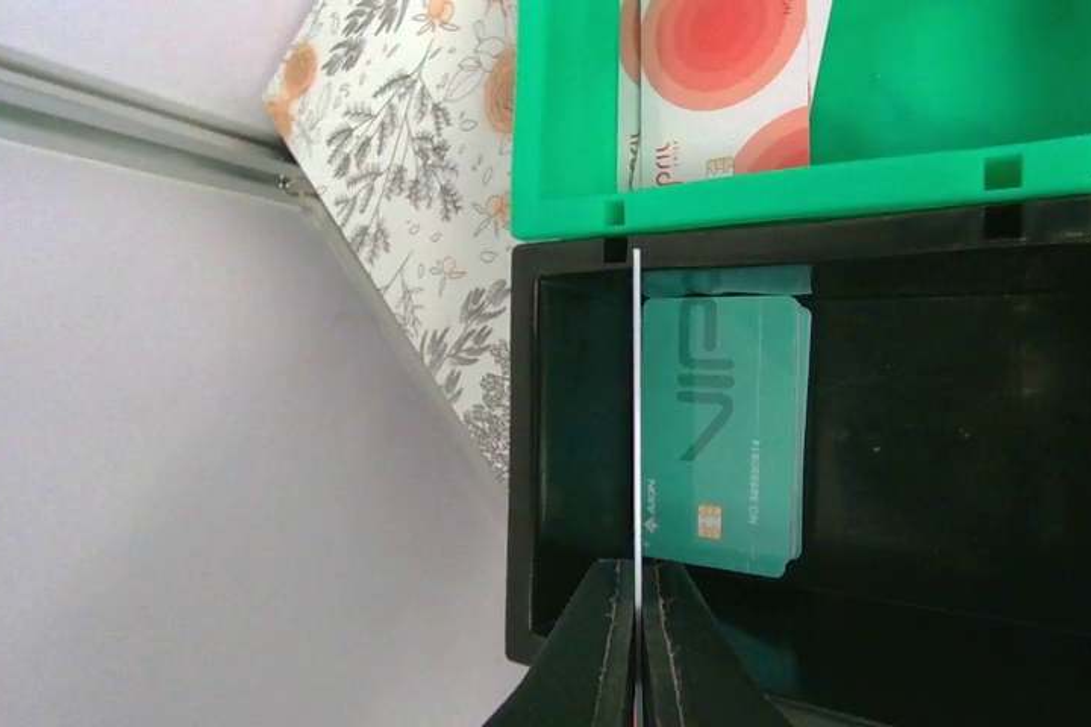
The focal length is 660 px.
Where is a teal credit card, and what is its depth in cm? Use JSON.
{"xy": [726, 344], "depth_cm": 21.7}
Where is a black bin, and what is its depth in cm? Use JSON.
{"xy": [1020, 586], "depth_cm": 19.1}
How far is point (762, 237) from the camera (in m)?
0.153
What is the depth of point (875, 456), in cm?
21.2
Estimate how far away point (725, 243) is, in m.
0.158
